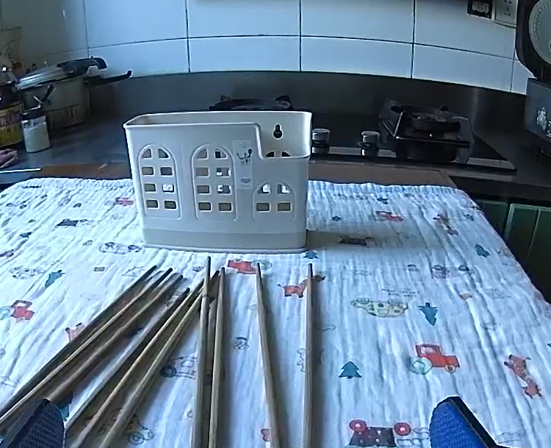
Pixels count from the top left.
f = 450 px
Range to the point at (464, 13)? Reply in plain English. I'd estimate 116.4 cm.
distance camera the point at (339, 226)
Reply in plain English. Roughly 56.4 cm from the viewpoint.
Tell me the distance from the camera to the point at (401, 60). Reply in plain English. I'd say 124.9 cm.
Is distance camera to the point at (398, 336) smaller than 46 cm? yes
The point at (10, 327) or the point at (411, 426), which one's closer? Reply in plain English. The point at (411, 426) is nearer the lens.
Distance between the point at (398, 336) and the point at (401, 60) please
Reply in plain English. Around 109.4 cm, point to point.
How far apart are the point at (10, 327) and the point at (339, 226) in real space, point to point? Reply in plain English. Approximately 39.4 cm.
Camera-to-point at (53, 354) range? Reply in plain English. It's roughly 33.6 cm from the lens.
